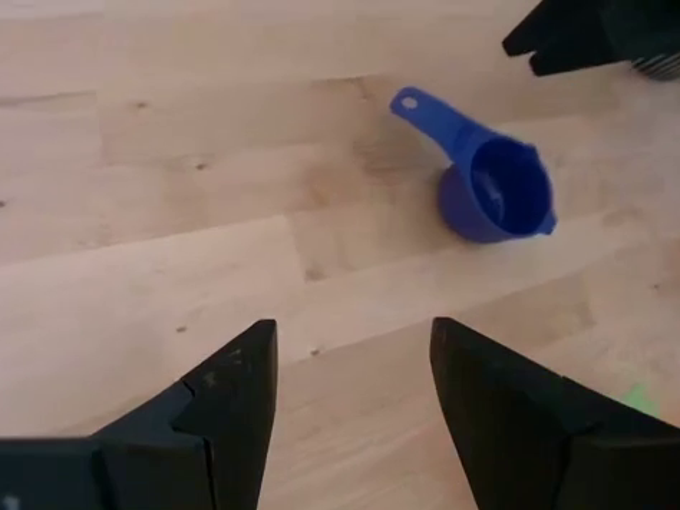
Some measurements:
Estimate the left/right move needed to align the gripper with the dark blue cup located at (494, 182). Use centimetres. 13.1 to the right
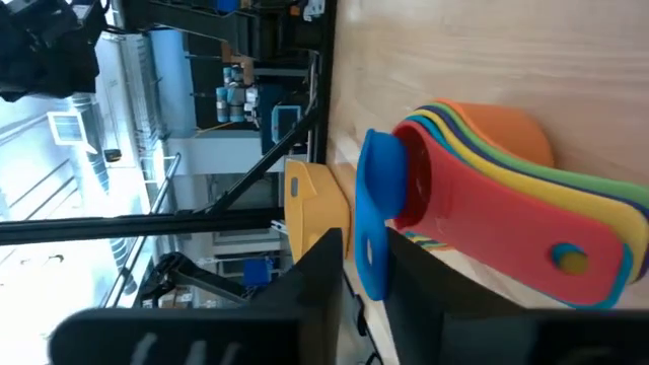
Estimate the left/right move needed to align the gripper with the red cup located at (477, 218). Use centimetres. 5.1 to the right
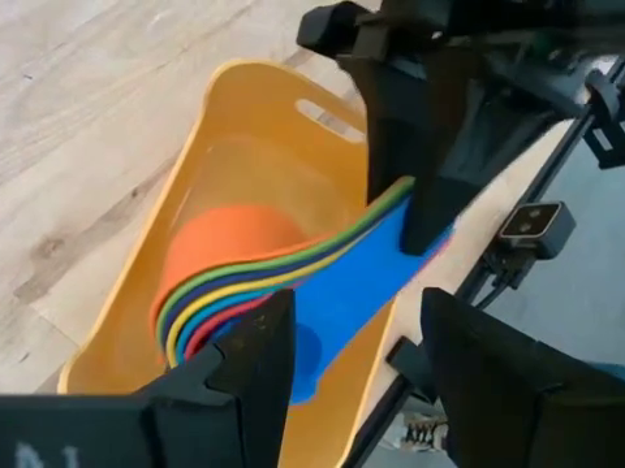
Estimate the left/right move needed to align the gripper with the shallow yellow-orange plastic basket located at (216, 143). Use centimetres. 7.9 to the left
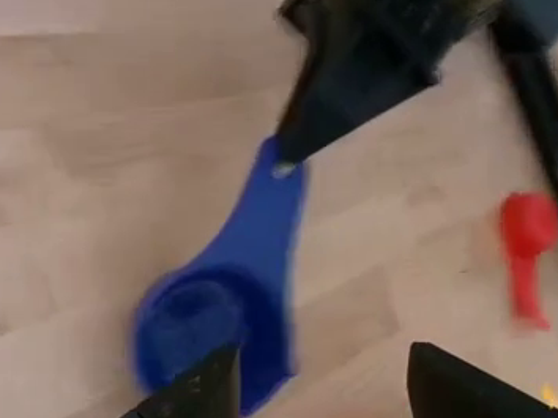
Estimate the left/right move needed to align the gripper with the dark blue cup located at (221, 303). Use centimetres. 4.1 to the left
